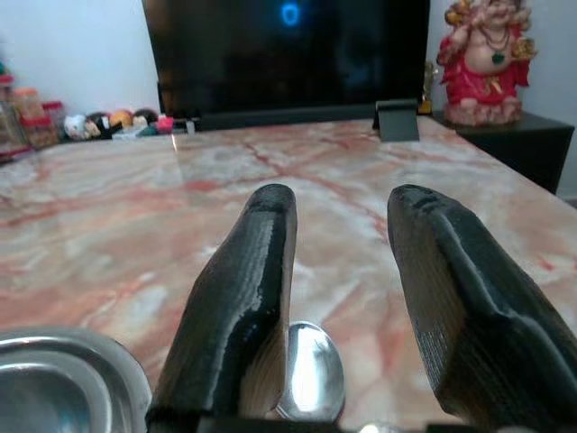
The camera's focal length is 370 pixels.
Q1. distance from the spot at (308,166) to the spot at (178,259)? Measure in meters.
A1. 0.305

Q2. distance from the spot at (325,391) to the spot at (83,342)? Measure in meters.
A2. 0.123

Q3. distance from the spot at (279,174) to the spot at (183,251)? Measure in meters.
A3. 0.243

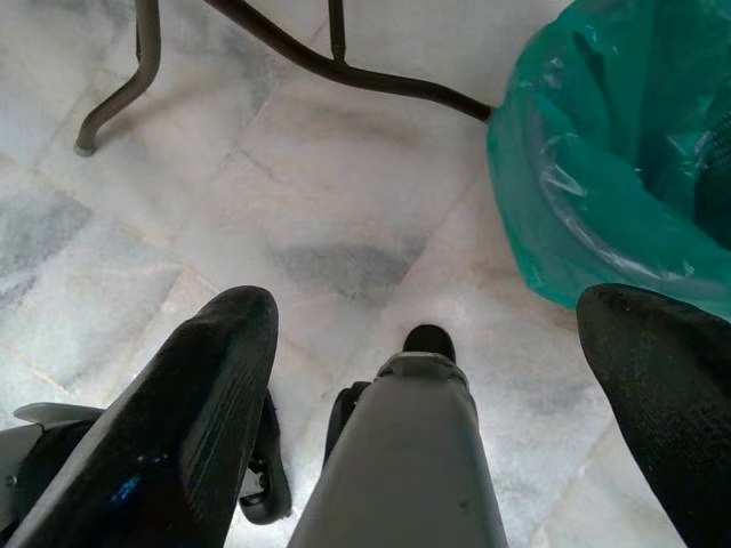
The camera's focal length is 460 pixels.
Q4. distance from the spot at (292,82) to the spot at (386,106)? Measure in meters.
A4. 0.148

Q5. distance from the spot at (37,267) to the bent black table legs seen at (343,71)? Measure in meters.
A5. 0.568

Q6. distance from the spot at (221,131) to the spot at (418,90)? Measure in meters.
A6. 0.314

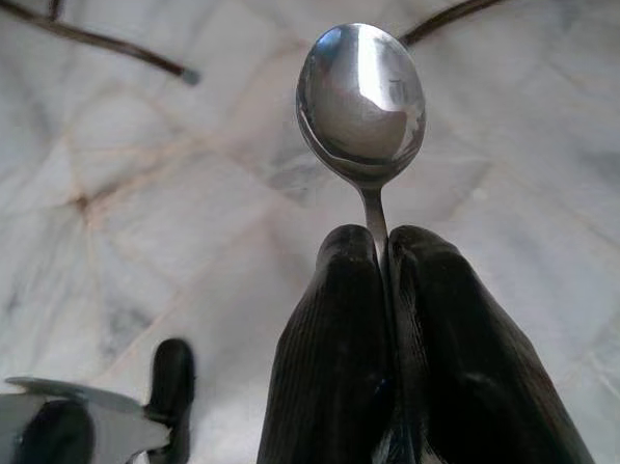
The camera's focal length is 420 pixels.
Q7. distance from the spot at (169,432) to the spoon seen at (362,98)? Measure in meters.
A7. 0.554

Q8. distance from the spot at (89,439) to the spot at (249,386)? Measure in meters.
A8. 0.322

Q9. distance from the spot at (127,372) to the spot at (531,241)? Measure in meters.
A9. 0.696

